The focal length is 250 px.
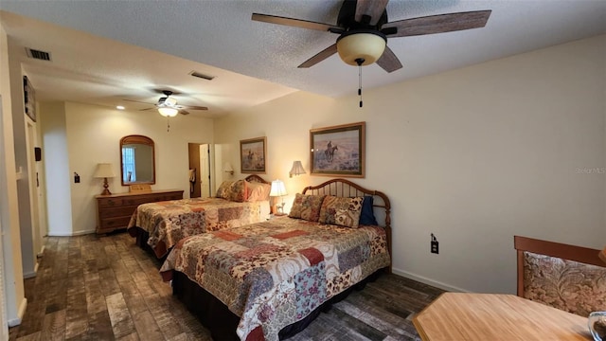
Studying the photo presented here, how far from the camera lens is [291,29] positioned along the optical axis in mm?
1818

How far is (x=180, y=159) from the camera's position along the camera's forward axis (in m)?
6.17

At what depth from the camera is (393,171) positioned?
313 centimetres

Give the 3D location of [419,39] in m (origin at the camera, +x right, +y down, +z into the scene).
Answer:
(0.92, -1.04, 1.98)

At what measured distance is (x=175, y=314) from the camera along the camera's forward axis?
2.34m

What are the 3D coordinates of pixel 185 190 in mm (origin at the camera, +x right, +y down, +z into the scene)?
(-2949, 509, 6262)

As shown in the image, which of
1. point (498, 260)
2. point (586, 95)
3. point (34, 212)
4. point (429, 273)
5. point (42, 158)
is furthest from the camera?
point (42, 158)

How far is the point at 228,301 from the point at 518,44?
3.07 meters

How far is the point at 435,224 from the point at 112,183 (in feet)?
19.8

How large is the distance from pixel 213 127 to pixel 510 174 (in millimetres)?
6271

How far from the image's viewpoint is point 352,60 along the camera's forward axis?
152 cm

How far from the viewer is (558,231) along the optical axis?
2.13 meters

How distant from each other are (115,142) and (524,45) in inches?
262

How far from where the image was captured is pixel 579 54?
79.0 inches

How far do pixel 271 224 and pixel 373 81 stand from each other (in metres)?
2.16

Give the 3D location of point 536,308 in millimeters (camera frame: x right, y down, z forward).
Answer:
(1052, 621, 1128)

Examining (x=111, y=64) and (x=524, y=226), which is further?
(x=111, y=64)

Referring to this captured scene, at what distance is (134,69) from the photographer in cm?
304

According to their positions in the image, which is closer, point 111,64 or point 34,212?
point 111,64

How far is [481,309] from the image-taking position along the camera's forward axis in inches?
44.0

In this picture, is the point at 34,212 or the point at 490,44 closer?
the point at 490,44

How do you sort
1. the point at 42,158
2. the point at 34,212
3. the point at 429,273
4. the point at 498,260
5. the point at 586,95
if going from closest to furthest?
the point at 586,95
the point at 498,260
the point at 429,273
the point at 34,212
the point at 42,158

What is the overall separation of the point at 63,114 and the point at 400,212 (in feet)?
20.1
